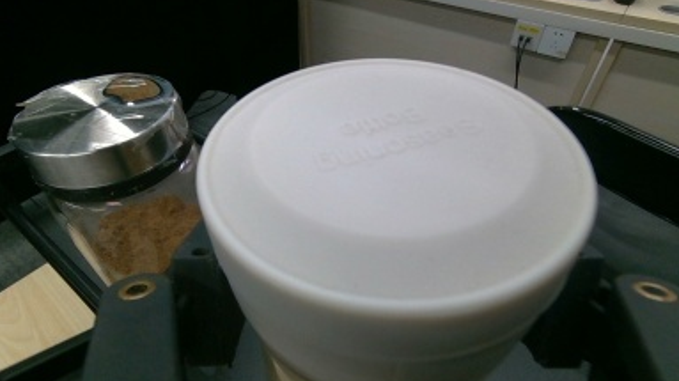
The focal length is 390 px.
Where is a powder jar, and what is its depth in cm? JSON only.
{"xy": [105, 144], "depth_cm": 11.2}
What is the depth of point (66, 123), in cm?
11.8
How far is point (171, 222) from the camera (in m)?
0.136
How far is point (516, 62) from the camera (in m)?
1.193
